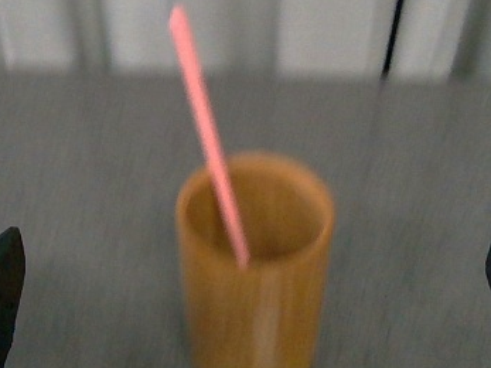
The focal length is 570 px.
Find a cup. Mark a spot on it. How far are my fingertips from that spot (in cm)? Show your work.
Where the fingertips would meet: pixel (241, 244), depth ≈ 10.0 cm
Cup: pixel (251, 316), depth ≈ 28.8 cm
Forward = object depth - fingertip depth = 28.8 - 10.0 = 18.8 cm
Right of the fingertips ≈ 2.0 cm
Down from the fingertips ≈ 7.9 cm
Total distance = √(forward² + right² + down²) = √(18.8² + 2.0² + 7.9²) = 20.5 cm
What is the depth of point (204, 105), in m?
0.30
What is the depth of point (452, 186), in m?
0.47
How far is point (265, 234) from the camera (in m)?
0.35
